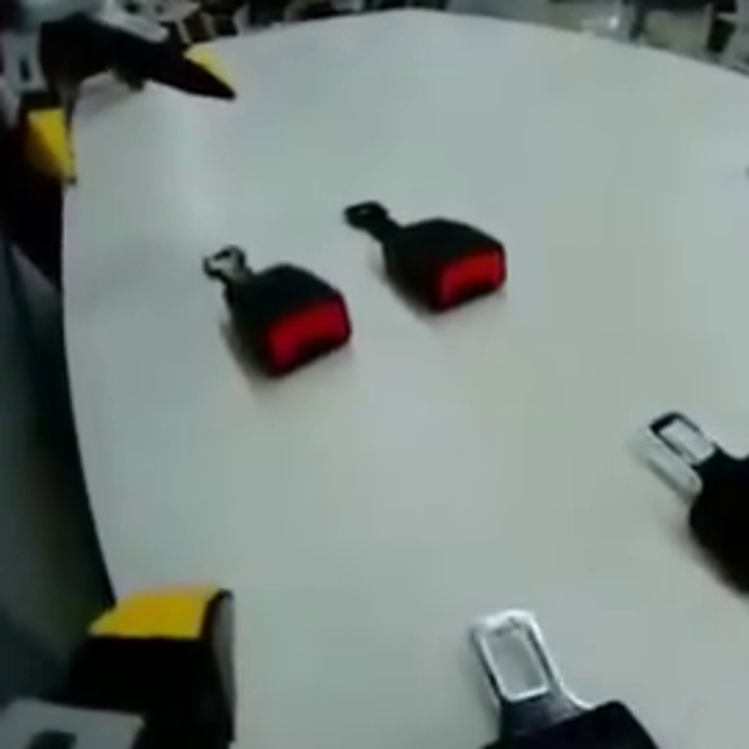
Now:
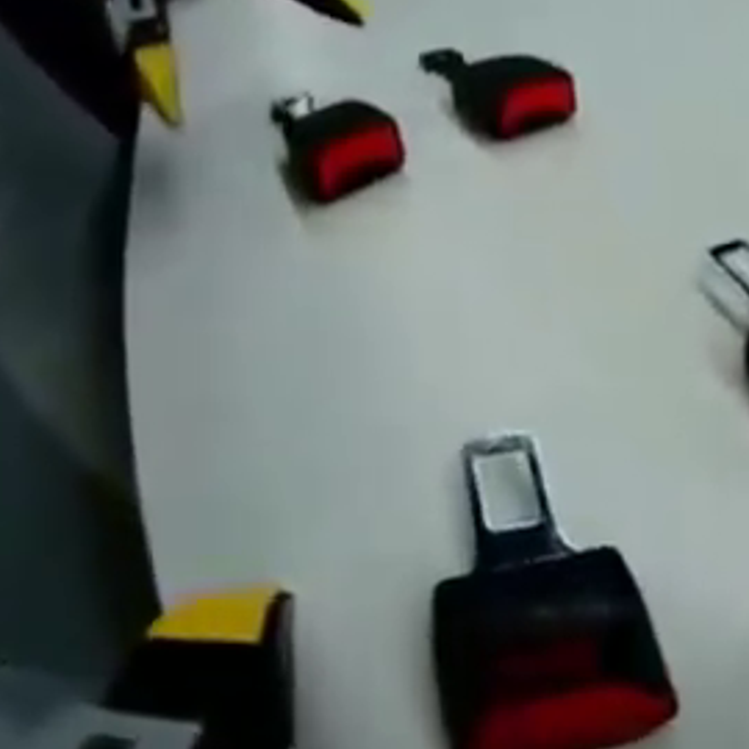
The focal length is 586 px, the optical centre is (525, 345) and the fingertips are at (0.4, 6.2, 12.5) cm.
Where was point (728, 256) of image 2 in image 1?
[665, 430]
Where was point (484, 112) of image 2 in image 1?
[420, 281]
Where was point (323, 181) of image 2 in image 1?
[276, 355]
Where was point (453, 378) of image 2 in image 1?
[439, 562]
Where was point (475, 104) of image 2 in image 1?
[410, 270]
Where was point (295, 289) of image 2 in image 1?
[265, 471]
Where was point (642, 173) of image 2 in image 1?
[571, 341]
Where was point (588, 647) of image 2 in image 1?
out of view
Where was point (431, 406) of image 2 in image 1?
[425, 589]
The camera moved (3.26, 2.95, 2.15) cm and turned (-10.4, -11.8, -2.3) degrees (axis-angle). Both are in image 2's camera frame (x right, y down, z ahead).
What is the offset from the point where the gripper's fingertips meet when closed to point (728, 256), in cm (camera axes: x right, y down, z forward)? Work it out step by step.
Same point in image 1: (665, 430)
Lens distortion: too large to triangulate
Depth by eye ≈ 20.9 cm
Right of the camera ≈ 7.6 cm
Down from the camera ≈ -3.3 cm
Offset = (right, down, depth) − fingertips = (7.6, -3.3, 20.9) − (0.4, 6.2, 12.5) = (7.2, -9.5, 8.4) cm
Between the fingers? no
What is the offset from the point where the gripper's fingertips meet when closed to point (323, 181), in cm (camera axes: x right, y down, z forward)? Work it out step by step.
Same point in image 1: (276, 355)
Lens distortion: large, but it mostly cancels out here
Without the rotation = (276, 355) rotated by (10.4, 11.8, 2.3) degrees = (408, 243)
Disparity in x = 408 − 323 = 85 px
Pixels from centre = 408 − 525 = -117 px
Depth = (focal length × move right − pixels from centre × move ahead) ÷ disparity = (586 × 3.26 − (-117) × 2.15) ÷ 85 = (1910.36 − (-251.55)) ÷ 85 = 2161.91 ÷ 85 = 25.4 cm
Right of the camera ≈ -9.4 cm
Down from the camera ≈ -7.6 cm
Offset = (right, down, depth) − fingertips = (-9.4, -7.6, 25.4) − (0.4, 6.2, 12.5) = (-9.8, -13.8, 12.9) cm
Between the fingers? no
